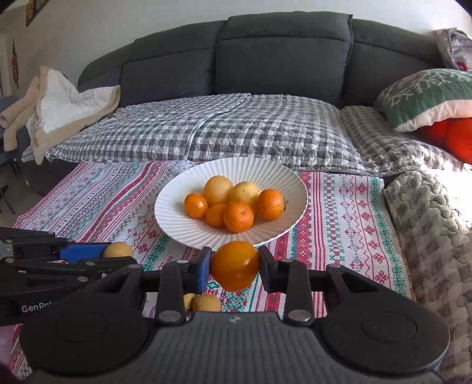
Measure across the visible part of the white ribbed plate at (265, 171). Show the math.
Real size ≈ 20.7 cm
Edge pixels: (154, 210), (308, 196)
Apparent size = √((308 - 154)² + (210 - 196)²) = 155 px
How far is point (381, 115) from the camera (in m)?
0.558
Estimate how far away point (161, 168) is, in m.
0.445
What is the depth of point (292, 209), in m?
0.271
